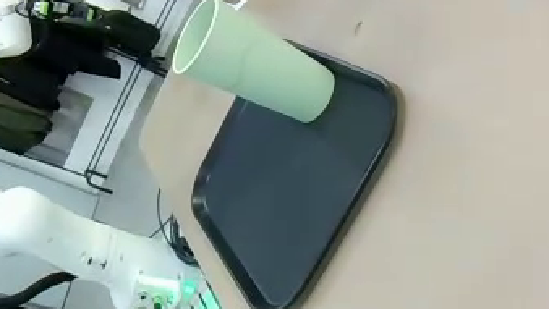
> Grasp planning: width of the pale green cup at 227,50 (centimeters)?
The pale green cup at 227,50 has a width of 7.3 centimeters.
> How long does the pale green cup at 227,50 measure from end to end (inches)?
The overall length of the pale green cup at 227,50 works out to 6.7 inches.
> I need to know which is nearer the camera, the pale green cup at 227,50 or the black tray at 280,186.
Of the black tray at 280,186 and the pale green cup at 227,50, the one nearer the lens is the pale green cup.
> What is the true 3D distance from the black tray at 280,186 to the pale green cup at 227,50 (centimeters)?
From the black tray at 280,186 to the pale green cup at 227,50 it is 17.3 centimeters.
